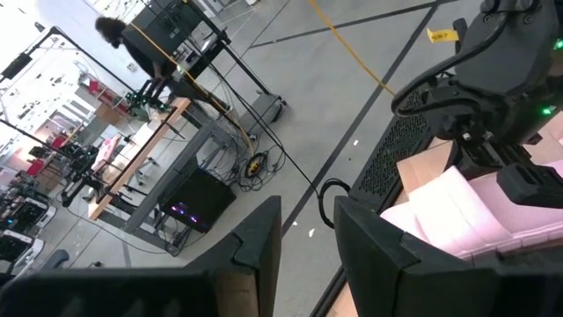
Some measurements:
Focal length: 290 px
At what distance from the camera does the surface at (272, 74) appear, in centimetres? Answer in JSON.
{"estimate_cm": 371.1}
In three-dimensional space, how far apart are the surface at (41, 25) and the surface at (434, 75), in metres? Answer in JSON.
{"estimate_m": 3.281}
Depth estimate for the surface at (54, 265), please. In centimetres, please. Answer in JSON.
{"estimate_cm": 334.9}
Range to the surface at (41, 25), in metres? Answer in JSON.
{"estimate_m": 2.421}
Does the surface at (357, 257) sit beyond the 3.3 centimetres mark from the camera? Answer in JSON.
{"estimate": true}
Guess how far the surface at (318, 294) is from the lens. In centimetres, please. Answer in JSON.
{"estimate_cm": 154.9}
